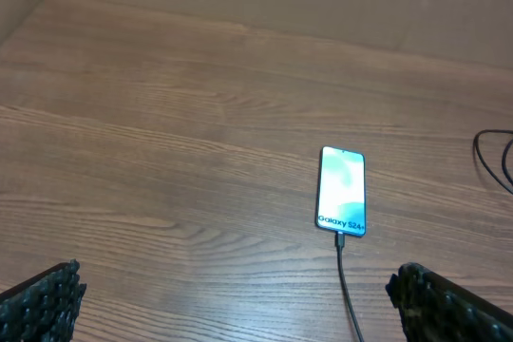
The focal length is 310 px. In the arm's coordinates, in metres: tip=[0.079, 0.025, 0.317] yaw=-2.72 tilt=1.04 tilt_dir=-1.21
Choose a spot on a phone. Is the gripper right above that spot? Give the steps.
Phone: pixel (342, 191)
Spot straight below the gripper: below the image
Error right in the image ≈ 0.220 m
Error up in the image ≈ 0.224 m
Image right, in the arm's axes = (cos(yaw), sin(yaw)) = (cos(-2.72), sin(-2.72)) = (-0.912, -0.409)
Image up, in the arm's axes = (-sin(yaw), cos(yaw)) = (0.409, -0.912)
Move = error right · image right + error up · image up = 0.220 · (-0.912, -0.409) + 0.224 · (0.409, -0.912) = (-0.109, -0.294) m
Goal = tip + move = (0.079, 0.025) + (-0.109, -0.294) = (-0.030, -0.269) m
Distance to move = √((-0.109)² + (-0.294)²) = 0.314 m
Lined up (within 0.02 m)? 0.314 ≥ 0.02, so no
